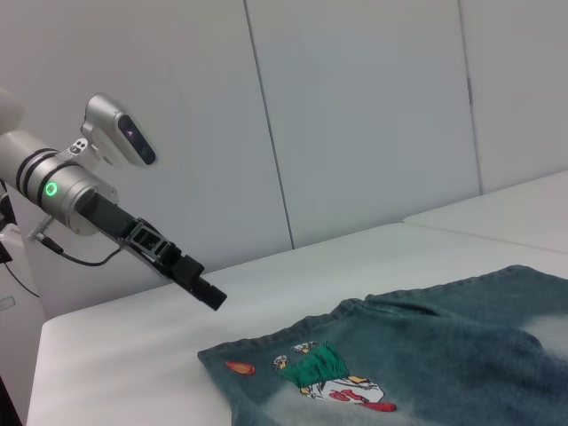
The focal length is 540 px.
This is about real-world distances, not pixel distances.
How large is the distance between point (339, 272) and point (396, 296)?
0.563ft

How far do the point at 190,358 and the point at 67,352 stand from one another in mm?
175

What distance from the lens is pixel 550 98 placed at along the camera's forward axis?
3.422 ft

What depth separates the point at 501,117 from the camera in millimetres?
1014

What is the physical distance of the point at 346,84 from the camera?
908 mm

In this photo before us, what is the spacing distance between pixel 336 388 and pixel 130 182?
53.0 centimetres

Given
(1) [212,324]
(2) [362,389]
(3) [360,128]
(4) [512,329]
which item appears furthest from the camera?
(3) [360,128]

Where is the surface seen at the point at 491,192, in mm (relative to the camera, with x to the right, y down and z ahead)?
(385, -42, 1031)

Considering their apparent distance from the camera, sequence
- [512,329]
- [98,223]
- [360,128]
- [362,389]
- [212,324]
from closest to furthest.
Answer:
[512,329], [362,389], [98,223], [212,324], [360,128]

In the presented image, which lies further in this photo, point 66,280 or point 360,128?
point 360,128

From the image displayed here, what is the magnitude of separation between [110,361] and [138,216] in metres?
0.31

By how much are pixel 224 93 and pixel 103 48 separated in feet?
0.61

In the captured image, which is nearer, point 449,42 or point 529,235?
point 529,235

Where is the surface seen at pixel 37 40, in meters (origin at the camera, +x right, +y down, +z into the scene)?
(-0.349, -0.242, 0.754)

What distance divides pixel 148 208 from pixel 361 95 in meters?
0.40

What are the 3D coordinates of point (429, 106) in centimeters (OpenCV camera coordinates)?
(25.1, -19.3, 96.3)

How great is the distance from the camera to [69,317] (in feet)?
2.50

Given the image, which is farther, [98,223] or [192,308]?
[192,308]

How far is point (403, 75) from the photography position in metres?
0.94

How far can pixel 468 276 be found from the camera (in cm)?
61.2

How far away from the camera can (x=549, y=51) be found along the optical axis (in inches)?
40.46

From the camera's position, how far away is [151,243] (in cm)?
48.2

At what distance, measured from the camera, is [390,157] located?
3.124ft
